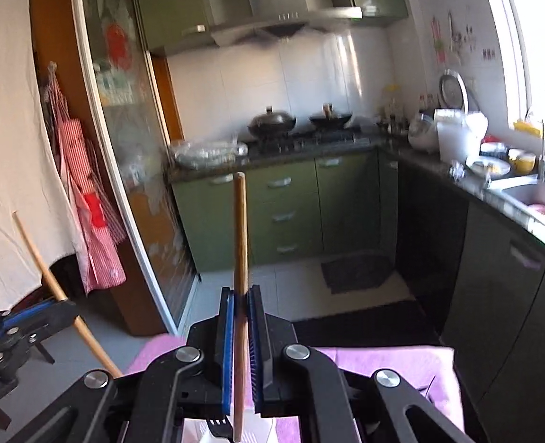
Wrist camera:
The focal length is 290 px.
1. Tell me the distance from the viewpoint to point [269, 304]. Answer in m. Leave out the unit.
1.69
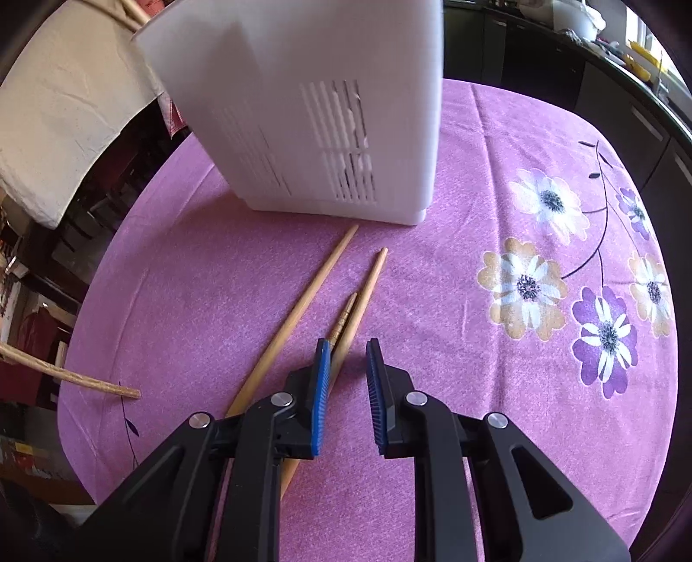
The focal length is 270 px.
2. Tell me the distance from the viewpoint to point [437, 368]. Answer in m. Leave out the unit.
0.12
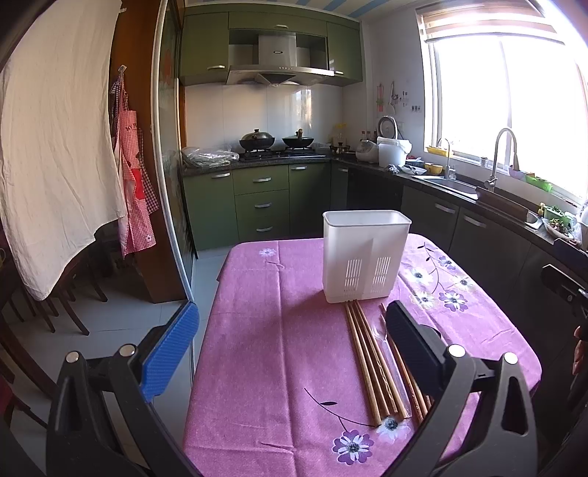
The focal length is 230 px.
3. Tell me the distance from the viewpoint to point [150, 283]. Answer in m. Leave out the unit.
1.27
